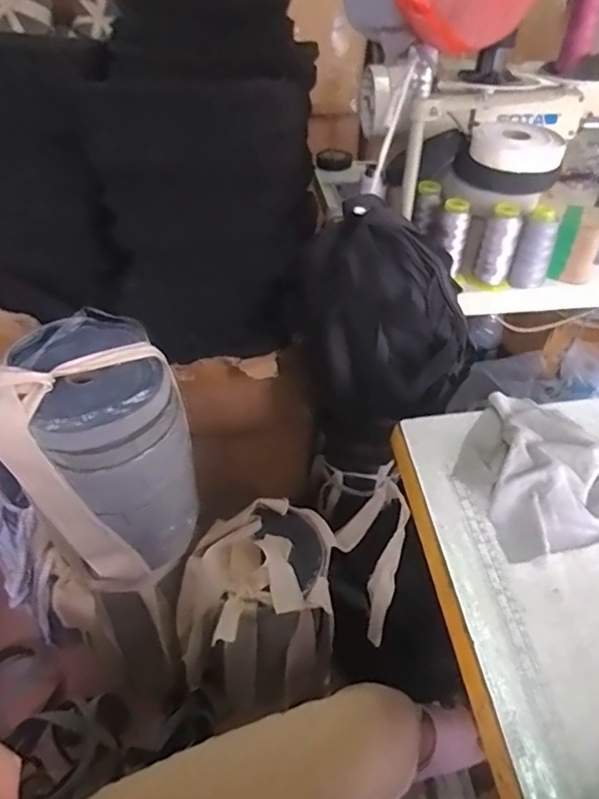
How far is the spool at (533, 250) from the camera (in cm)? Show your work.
Edges: (545, 202), (524, 289)
Actual size ≈ 12.6 cm
Size in the image = sqrt((545 - 524)^2 + (289 - 202)^2) = 89 px
Focal length ≈ 570 px
Depth = focal length * actual size / size in the image = 570 * 12.6 / 89 = 80.7 cm
